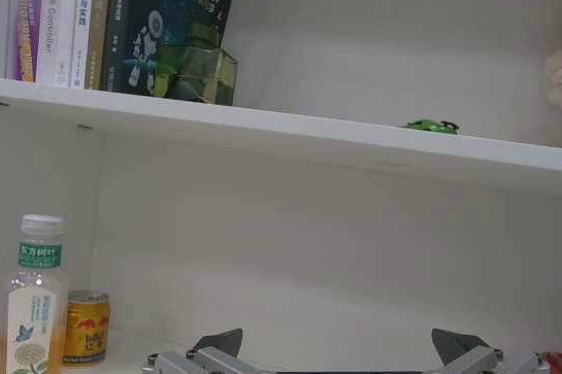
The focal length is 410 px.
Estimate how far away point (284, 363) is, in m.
0.638
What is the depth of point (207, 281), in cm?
65.1
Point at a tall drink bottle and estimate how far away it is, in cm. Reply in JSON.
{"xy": [30, 305], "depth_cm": 44.5}
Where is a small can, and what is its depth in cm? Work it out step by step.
Pixel: (85, 327)
Endpoints: (84, 362), (90, 290)
Span in the image = √((90 - 84)² + (362 - 290)²) = 72 px
True span ≈ 9.8 cm
Depth = focal length · true span / span in the image = 410 · 9.8 / 72 = 55.8 cm
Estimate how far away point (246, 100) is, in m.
0.617
